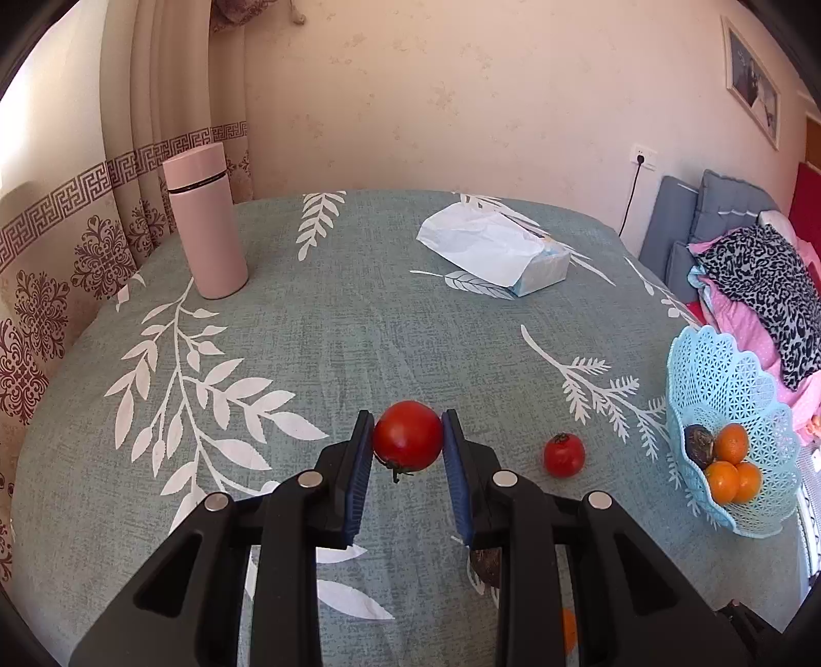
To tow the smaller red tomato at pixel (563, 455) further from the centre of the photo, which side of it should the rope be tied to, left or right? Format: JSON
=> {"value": "right"}
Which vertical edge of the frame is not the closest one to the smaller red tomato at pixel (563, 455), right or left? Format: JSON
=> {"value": "left"}
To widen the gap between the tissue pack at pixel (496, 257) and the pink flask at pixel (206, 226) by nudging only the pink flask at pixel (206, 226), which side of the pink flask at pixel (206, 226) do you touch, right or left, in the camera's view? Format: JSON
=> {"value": "right"}
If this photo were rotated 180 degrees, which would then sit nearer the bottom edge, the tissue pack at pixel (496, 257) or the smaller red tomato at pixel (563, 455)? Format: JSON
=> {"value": "the tissue pack"}
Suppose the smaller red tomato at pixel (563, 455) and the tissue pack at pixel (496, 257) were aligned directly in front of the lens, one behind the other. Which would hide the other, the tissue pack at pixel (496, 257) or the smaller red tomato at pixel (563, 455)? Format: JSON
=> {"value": "the smaller red tomato"}
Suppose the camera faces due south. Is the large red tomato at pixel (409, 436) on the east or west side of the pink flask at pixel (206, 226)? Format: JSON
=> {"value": "west"}
